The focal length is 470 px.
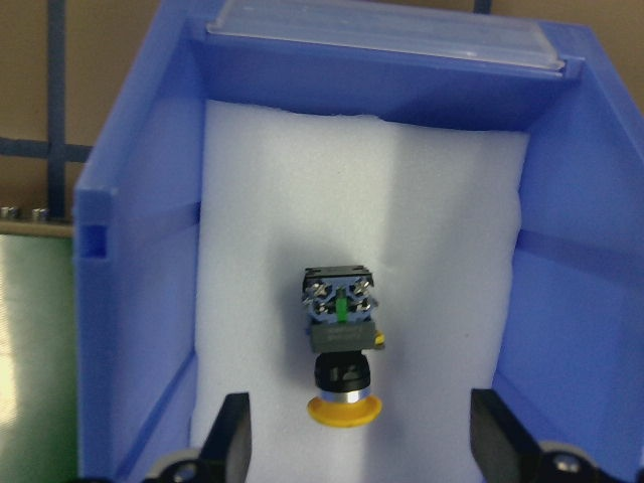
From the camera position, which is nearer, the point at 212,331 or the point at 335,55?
the point at 335,55

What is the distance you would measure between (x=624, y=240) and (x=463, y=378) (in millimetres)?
123

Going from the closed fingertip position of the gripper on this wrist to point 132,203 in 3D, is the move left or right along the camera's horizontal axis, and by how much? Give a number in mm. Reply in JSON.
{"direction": "left", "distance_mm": 77}

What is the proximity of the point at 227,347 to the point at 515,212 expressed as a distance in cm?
17.7

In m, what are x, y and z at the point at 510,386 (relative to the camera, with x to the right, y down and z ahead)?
(0.102, 0.083, 0.259)

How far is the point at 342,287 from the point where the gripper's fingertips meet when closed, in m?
0.084

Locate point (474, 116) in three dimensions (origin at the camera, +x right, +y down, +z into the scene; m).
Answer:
(0.077, -0.064, 0.245)

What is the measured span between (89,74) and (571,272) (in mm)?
274

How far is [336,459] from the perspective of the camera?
0.272 metres

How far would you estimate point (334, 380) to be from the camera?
0.237m

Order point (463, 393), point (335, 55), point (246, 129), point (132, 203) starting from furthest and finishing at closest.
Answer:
point (463, 393), point (246, 129), point (335, 55), point (132, 203)

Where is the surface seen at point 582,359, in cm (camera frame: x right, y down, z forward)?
(11.4, 5.4, 20.8)

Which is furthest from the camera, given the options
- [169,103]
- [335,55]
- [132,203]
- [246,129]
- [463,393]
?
[463,393]

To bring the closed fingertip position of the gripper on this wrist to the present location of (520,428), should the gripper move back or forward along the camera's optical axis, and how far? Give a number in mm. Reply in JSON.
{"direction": "back", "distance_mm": 35}

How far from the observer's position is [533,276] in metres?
0.246

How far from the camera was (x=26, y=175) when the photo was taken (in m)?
0.266

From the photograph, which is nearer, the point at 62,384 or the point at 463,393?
the point at 62,384

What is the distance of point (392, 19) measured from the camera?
0.708ft

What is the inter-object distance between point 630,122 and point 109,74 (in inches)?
10.28

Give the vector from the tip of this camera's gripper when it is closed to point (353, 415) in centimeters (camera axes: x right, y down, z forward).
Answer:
(0.2, 3.1, 7.9)

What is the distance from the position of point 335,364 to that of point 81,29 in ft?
0.753

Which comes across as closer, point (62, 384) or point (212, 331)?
point (62, 384)

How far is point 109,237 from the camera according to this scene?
144mm

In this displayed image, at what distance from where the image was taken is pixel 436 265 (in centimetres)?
26.0

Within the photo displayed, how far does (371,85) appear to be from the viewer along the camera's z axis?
22.4 centimetres

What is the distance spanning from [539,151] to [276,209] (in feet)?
0.468

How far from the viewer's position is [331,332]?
233mm
